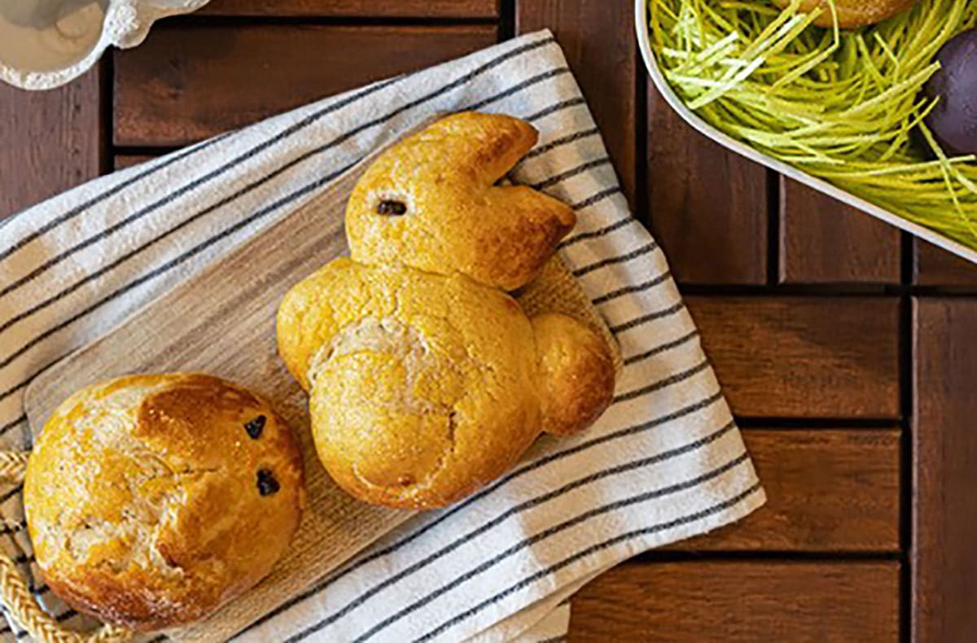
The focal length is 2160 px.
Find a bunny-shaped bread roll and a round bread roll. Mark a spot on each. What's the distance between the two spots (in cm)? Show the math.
Bunny-shaped bread roll: pixel (439, 324), depth ≈ 83.9 cm
Round bread roll: pixel (160, 497), depth ≈ 83.7 cm
Offset across the image ≈ 12.7 cm
Depth offset = 83.9 - 83.7 = 0.2 cm
Straight-line distance = sqrt(offset across the image^2 + depth offset^2) = sqrt(12.7^2 + 0.2^2) = 12.7 cm
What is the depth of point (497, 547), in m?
0.89
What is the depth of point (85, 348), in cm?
88.7
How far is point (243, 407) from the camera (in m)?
0.85
